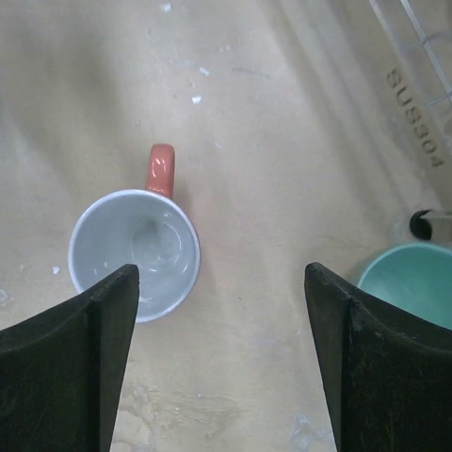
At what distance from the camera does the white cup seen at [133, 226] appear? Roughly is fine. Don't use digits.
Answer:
twenty-eight centimetres
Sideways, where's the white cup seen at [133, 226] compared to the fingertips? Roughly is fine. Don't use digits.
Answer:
seven centimetres left
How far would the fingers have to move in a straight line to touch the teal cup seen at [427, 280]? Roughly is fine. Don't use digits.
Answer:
eighteen centimetres
